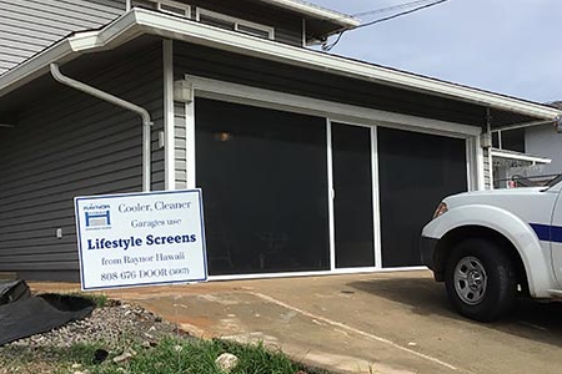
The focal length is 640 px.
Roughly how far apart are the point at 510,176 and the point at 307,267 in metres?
16.5

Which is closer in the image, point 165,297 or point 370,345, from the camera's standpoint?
point 370,345

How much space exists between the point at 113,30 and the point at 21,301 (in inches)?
116

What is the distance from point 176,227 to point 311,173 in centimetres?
375

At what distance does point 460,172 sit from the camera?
36.8 feet

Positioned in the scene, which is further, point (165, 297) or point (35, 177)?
point (35, 177)

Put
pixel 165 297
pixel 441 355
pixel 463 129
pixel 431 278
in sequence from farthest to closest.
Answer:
pixel 463 129 > pixel 431 278 > pixel 165 297 > pixel 441 355

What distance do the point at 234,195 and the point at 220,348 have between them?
357 centimetres

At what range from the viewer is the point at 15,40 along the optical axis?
10725 millimetres

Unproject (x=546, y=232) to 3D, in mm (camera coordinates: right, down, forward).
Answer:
(2270, 390, 5525)

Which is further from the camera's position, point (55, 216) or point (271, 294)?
point (55, 216)

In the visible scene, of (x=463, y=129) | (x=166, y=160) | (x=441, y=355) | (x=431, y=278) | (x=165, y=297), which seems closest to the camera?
(x=441, y=355)

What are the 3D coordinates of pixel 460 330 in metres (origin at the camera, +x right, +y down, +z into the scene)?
(1.55, 1.25, 5.58)

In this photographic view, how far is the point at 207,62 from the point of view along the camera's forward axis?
765cm

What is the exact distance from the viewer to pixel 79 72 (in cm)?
853

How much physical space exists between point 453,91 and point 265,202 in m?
3.68

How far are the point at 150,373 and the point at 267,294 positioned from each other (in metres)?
2.47

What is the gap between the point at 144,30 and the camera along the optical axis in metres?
6.57

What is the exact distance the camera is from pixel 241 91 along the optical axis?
316 inches

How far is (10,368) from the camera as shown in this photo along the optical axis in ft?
14.6

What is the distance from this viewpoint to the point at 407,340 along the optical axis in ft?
17.1

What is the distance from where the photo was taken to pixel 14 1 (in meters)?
10.7

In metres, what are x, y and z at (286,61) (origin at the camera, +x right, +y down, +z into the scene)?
(0.07, -1.55, 7.91)
